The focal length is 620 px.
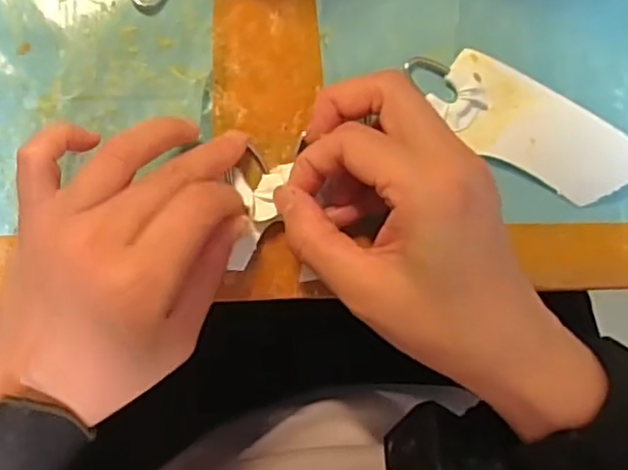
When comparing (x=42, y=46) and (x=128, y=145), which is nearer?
(x=128, y=145)

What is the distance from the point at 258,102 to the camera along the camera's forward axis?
0.926 feet

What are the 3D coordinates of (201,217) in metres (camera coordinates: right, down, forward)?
(-0.043, -0.007, 0.228)

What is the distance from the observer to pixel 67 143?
22.8cm

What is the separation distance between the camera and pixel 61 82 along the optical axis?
25.7 cm

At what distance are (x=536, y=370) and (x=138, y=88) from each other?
0.195 metres

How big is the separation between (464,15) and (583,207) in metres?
0.107

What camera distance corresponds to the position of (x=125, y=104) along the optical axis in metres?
0.267

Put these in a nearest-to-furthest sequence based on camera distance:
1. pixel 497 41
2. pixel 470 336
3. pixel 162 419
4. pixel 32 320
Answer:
1. pixel 32 320
2. pixel 470 336
3. pixel 497 41
4. pixel 162 419

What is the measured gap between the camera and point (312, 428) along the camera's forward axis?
0.375 meters

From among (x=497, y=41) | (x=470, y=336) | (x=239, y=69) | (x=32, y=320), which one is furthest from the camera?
(x=497, y=41)

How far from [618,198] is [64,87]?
0.268m

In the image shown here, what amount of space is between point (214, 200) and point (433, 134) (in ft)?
0.289

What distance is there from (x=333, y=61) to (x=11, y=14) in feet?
0.489

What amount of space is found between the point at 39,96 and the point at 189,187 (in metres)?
0.088

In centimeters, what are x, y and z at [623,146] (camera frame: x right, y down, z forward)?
(13.9, -4.3, 31.2)

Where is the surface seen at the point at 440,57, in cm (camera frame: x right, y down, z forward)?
(5.8, -8.5, 30.0)

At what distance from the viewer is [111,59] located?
26.1 cm

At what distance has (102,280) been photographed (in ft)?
0.675

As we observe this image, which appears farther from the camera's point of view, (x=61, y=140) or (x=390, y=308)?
(x=390, y=308)

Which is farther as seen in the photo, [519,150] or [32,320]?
[519,150]

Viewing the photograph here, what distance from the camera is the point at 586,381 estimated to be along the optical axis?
25.8 centimetres

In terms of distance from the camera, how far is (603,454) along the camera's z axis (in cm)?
26.5
